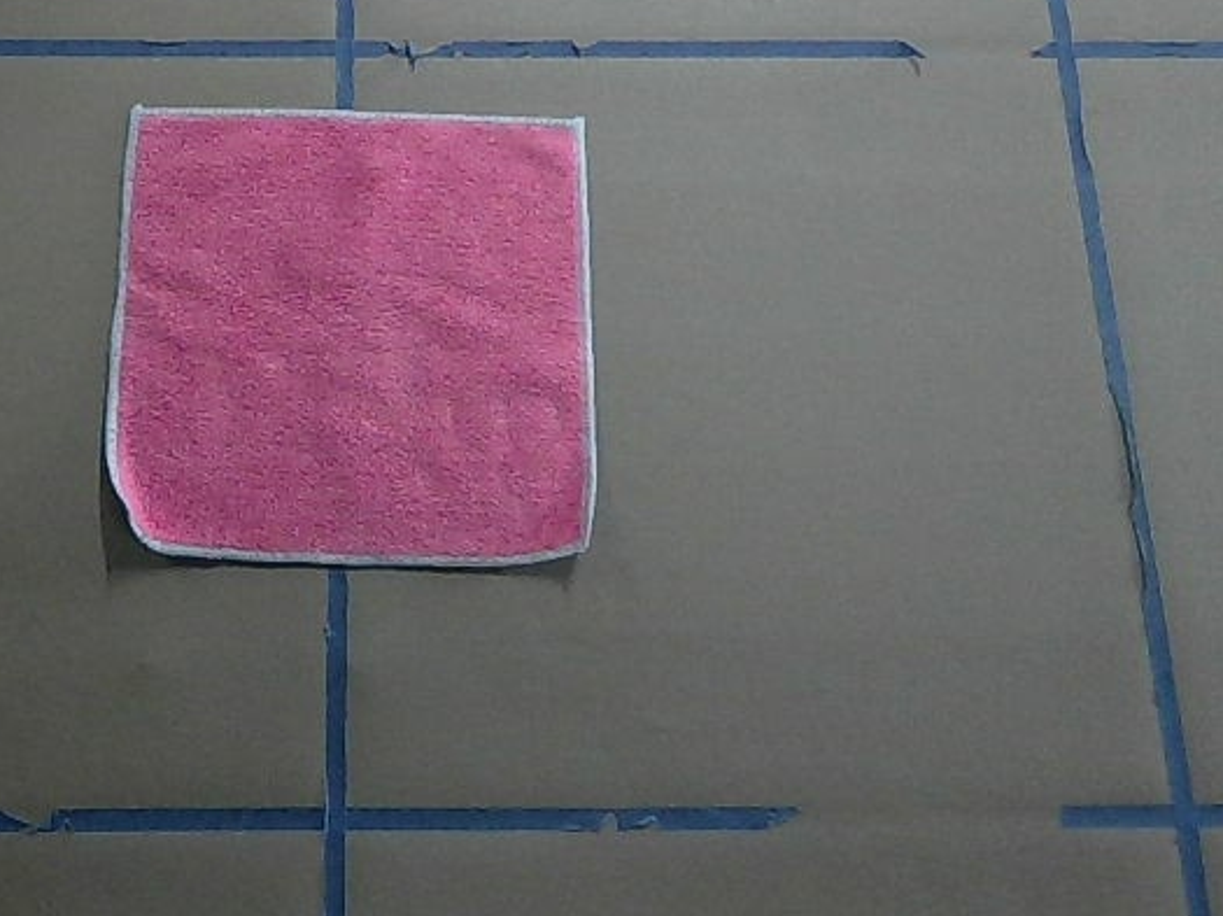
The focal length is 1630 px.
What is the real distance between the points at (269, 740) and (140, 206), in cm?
27.9
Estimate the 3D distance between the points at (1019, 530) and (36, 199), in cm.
52.8
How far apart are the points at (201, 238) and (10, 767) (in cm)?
27.5
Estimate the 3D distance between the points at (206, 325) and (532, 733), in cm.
25.7
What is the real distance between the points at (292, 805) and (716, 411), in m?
0.284
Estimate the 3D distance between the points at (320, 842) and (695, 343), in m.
0.307
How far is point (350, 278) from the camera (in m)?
0.846
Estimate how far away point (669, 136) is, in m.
0.885
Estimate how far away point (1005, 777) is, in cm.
76.5
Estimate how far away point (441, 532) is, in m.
0.802
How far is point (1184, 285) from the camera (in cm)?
85.4
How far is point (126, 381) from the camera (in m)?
0.826
